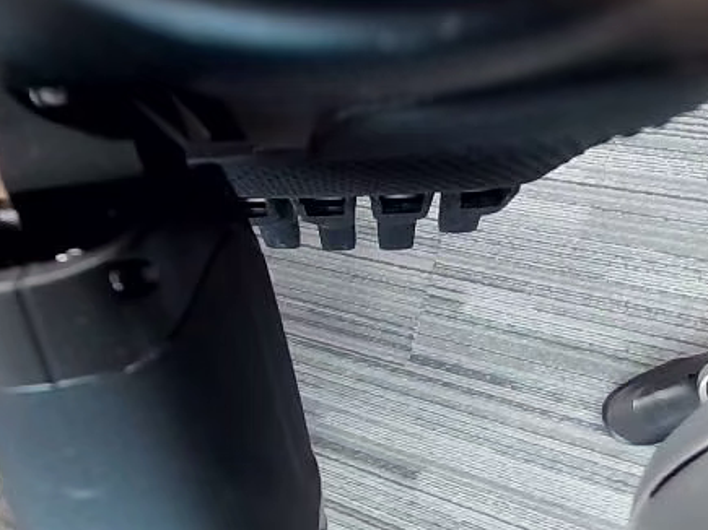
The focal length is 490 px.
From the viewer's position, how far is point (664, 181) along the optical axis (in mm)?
536

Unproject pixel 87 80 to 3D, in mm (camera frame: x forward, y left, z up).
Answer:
(47, 25, 17)

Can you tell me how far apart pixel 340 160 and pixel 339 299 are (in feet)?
1.854

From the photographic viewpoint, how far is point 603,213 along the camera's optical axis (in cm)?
54.9

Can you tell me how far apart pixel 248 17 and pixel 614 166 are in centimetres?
59.2

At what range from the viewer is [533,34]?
0.152 feet

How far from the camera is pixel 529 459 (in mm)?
531

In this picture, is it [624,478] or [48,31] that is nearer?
[48,31]

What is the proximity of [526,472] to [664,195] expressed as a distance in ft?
1.078

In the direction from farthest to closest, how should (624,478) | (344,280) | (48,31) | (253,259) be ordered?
(344,280) → (624,478) → (253,259) → (48,31)

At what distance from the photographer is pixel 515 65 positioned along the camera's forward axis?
4.9cm

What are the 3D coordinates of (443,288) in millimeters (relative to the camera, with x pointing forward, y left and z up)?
(587, -106, -29)

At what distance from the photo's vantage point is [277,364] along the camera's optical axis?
0.066 meters

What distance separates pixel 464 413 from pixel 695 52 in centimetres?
55.1

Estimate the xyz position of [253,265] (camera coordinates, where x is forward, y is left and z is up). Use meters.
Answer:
(0.062, 0.013, 0.000)

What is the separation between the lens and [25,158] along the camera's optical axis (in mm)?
48

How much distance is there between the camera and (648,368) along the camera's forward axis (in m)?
0.512

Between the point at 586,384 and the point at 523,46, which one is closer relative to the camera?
the point at 523,46

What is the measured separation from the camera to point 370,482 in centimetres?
57.8

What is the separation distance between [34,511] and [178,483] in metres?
0.015

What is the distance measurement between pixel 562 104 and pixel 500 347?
0.536 metres

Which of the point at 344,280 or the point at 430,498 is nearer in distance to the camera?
the point at 430,498

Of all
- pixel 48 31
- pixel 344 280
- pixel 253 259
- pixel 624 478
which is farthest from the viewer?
pixel 344 280
